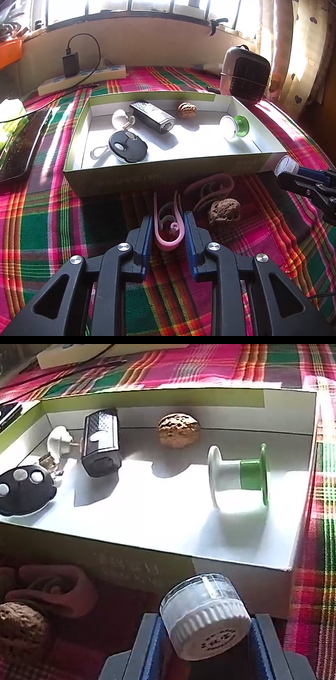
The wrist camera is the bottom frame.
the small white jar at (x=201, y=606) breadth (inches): 1
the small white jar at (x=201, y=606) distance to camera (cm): 11
